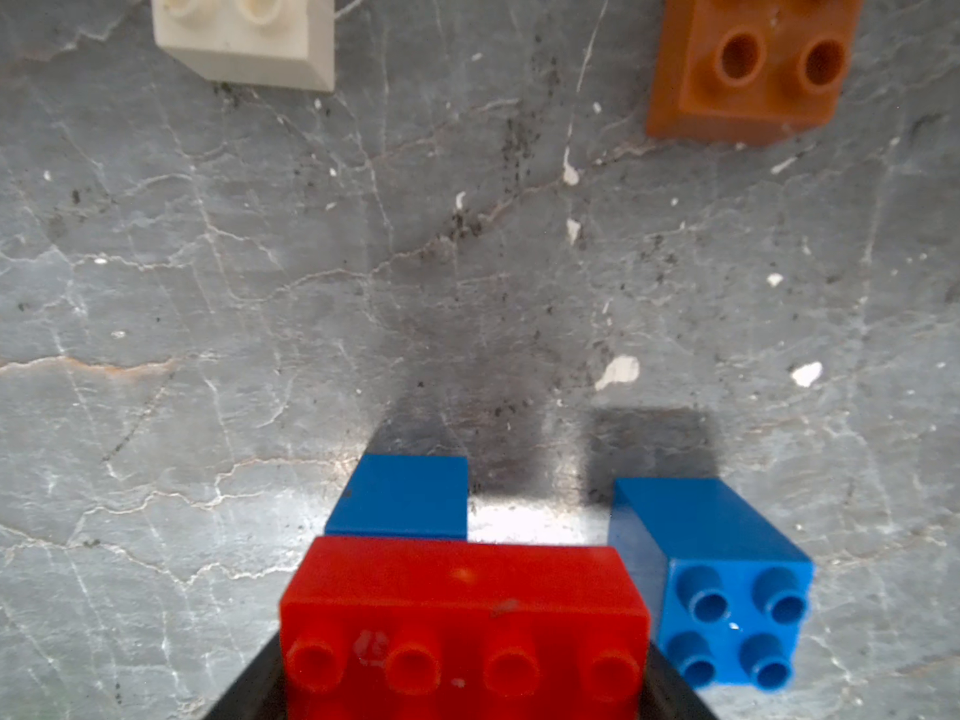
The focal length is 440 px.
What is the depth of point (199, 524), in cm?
13.9
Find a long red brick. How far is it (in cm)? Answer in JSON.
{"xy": [465, 651], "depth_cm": 7.7}
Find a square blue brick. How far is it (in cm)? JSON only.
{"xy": [735, 610], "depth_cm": 9.7}
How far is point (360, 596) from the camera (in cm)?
7.8
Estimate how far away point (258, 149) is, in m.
0.112
